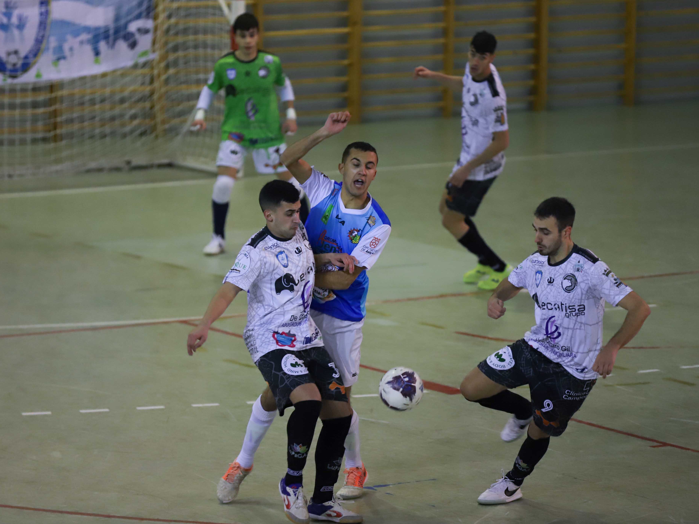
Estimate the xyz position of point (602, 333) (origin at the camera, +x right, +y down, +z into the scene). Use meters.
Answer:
(1.34, 0.38, 10.42)

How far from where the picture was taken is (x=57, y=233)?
19.1 meters

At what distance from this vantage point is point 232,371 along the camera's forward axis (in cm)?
1144

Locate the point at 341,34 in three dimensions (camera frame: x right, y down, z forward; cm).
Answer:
(-14, -413, 3584)

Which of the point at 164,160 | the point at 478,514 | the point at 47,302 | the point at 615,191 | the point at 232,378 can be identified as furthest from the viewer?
the point at 164,160

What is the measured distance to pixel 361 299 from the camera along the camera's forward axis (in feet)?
27.6

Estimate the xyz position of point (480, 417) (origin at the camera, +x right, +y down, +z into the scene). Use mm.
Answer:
(666, 795, 10061)

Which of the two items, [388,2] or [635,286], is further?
[388,2]

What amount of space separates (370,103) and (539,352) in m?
28.3

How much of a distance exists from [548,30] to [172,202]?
703 inches

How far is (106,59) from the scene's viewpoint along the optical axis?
80.4ft

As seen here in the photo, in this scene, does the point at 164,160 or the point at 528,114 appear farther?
the point at 528,114

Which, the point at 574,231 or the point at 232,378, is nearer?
the point at 232,378

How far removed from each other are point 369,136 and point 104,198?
33.0 ft

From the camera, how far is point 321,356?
26.0ft

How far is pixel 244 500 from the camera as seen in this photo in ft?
26.6

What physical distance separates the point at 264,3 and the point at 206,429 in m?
25.6

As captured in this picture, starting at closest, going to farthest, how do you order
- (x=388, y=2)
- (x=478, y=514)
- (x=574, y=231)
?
(x=478, y=514), (x=574, y=231), (x=388, y=2)

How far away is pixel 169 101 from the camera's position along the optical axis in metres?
30.2

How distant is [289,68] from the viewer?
35.2m

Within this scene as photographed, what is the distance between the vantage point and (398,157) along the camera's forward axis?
91.4 ft

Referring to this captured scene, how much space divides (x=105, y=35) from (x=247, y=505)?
1702 centimetres

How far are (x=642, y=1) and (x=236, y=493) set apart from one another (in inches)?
1306
